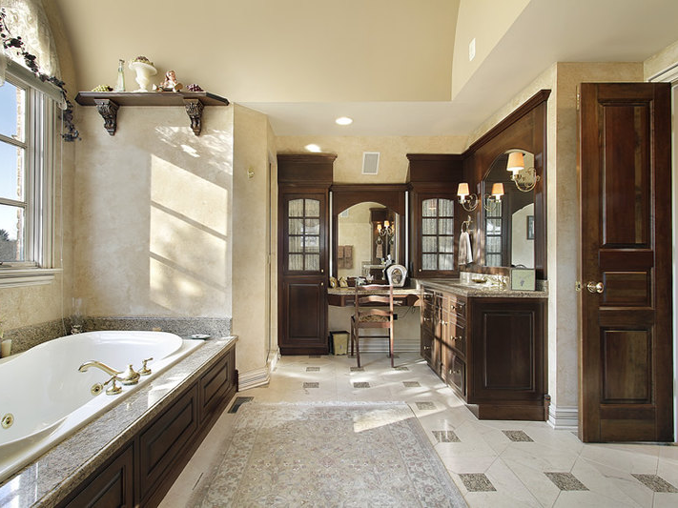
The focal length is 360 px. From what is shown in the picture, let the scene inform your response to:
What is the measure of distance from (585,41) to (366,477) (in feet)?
9.48

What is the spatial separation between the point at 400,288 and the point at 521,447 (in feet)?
7.81

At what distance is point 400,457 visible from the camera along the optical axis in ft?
6.99

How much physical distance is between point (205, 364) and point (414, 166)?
3.27 meters

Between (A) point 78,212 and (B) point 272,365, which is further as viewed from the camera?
(B) point 272,365

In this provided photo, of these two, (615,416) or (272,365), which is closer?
(615,416)

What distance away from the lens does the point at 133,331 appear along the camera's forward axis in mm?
2801

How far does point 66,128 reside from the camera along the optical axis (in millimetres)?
2820

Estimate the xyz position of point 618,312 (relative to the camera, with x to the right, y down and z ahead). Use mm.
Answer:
(1780, 373, 2396)

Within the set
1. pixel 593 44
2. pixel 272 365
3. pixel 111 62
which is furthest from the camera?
pixel 272 365

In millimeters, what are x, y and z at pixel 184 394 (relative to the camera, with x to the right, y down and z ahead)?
(-844, 763, 1931)

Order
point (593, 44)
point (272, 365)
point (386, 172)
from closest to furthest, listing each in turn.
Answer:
point (593, 44)
point (272, 365)
point (386, 172)

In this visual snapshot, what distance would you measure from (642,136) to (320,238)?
298 centimetres

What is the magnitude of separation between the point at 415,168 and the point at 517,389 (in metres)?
2.65

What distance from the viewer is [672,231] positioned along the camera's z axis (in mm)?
2388

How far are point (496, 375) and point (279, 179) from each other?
3033mm

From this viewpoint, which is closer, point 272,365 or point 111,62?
point 111,62

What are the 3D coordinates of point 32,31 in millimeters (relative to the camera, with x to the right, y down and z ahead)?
(-2219, -1607, 2519)

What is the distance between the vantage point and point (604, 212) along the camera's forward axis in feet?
7.88

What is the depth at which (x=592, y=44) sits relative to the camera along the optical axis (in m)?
2.35

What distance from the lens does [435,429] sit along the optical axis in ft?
8.26

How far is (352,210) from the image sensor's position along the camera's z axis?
4.69 meters

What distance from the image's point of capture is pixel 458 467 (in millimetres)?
2067
